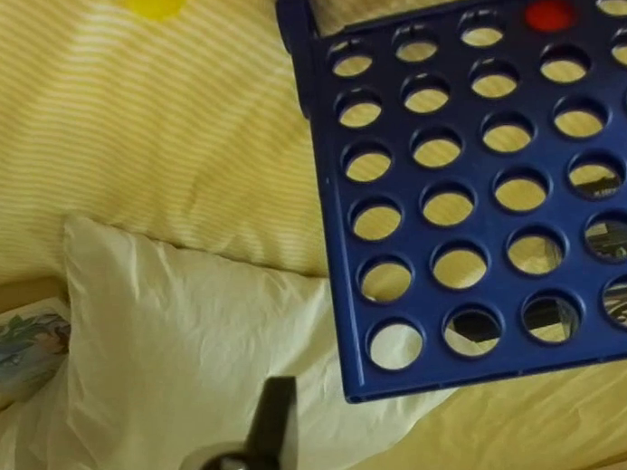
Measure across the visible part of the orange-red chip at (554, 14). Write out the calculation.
Physical size ~ 2.4 cm
Edge pixels: (525, 14), (574, 14)
Apparent size = 574 - 525 = 49 px
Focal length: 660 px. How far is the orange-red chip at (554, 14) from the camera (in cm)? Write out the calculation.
Depth = focal length * physical size / apparent size = 660 * 2.4 / 49 = 32.3 cm
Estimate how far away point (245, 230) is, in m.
0.578
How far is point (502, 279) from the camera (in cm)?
29.5
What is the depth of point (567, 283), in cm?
28.8
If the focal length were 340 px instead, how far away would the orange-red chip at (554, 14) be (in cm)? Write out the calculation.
Depth = focal length * physical size / apparent size = 340 * 2.4 / 49 = 16.7 cm
